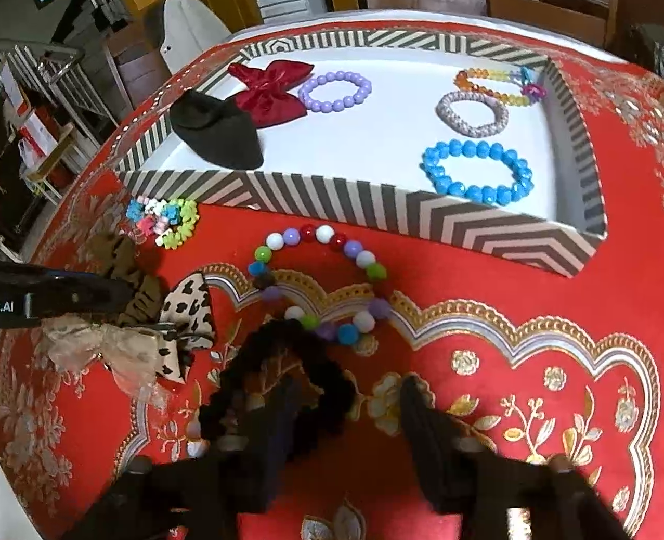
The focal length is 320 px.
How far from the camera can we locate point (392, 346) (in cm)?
13.4

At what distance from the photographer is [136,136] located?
12.94 inches

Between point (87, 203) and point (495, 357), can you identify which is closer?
point (495, 357)

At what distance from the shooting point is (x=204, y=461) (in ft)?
0.22

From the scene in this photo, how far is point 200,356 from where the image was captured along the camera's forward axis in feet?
0.49

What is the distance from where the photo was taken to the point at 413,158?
189 millimetres

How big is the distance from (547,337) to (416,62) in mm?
281

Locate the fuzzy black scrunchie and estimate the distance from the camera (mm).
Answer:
(277,360), 141 mm

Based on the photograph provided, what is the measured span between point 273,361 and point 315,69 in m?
0.30

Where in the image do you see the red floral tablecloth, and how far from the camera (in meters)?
[541, 284], 0.133 meters

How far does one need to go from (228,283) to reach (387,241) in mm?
89

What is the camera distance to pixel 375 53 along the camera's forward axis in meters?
0.27

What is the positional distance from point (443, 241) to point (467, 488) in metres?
0.12

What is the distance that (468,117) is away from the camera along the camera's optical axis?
0.670 feet

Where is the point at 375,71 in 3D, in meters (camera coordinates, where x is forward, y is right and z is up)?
(0.264, 0.040, 0.194)

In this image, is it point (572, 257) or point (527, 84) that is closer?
point (572, 257)

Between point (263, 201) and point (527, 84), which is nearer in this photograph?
point (263, 201)

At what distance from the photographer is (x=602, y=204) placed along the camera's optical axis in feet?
0.34

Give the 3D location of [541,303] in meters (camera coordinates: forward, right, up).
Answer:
(0.128, 0.100, -0.014)
